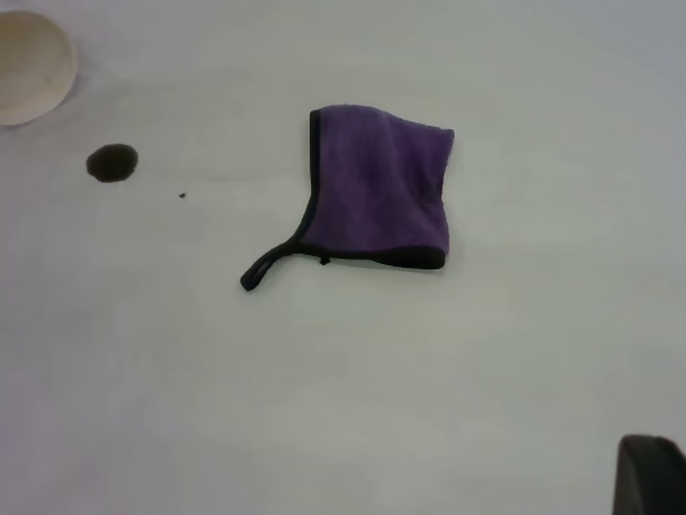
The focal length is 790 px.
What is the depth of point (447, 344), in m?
0.516
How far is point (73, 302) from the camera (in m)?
0.525
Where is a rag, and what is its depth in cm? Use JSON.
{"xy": [380, 187], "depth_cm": 56.9}
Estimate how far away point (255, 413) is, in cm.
48.7
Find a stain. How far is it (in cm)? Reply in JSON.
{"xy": [114, 161], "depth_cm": 58.7}
